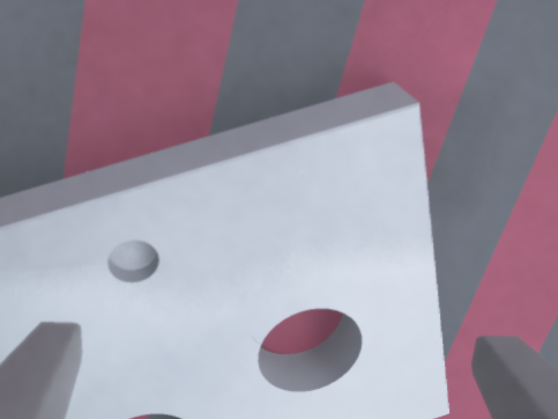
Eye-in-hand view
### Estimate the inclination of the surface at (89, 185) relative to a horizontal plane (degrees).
90

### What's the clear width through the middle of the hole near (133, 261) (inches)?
0.4

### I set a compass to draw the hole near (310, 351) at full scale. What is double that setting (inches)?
1.0

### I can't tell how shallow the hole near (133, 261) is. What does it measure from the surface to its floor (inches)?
0.2

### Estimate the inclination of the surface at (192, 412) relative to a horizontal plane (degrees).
0

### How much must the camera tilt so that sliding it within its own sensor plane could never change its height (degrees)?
34

